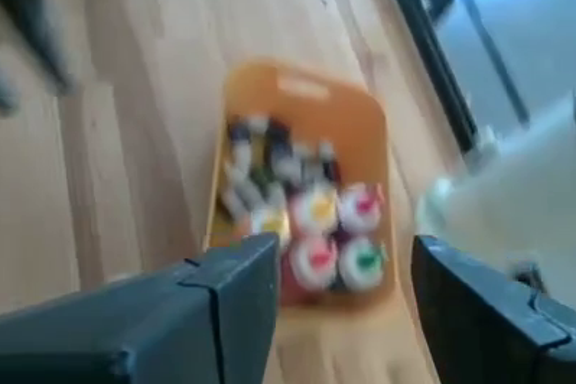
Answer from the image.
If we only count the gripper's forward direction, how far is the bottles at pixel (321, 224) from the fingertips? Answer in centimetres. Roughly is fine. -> About 19 centimetres.
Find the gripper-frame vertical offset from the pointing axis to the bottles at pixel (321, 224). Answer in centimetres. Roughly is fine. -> 9 centimetres down.
